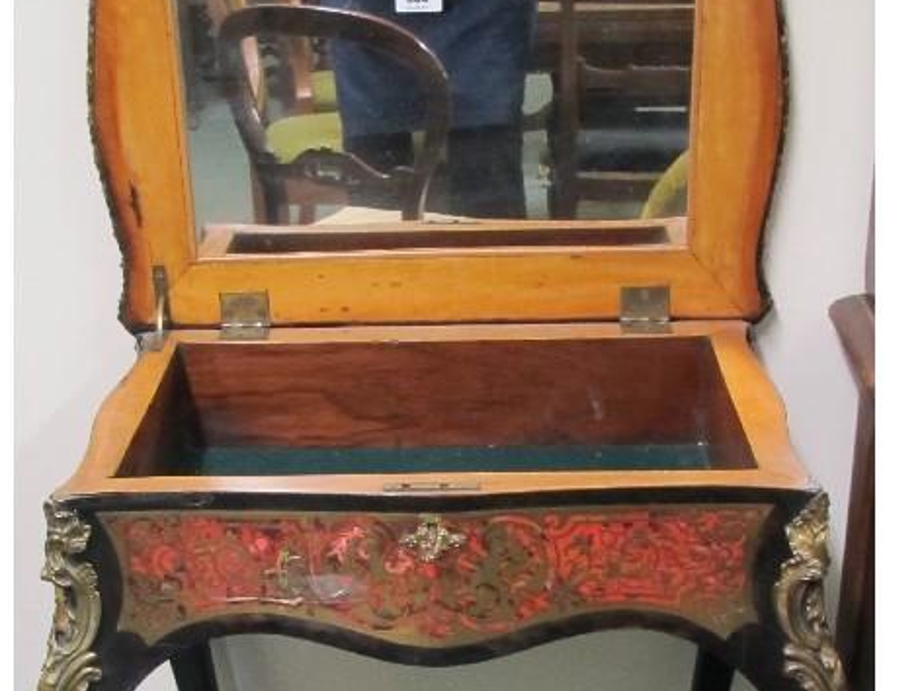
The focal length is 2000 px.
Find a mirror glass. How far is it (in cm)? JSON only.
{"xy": [438, 104], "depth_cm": 177.9}
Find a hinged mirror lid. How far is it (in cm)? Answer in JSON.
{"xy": [504, 51], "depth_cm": 176.2}
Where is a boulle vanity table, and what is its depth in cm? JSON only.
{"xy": [438, 356], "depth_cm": 180.5}
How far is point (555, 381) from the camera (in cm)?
180.7
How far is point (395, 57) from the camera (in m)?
1.766
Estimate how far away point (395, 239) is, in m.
1.821
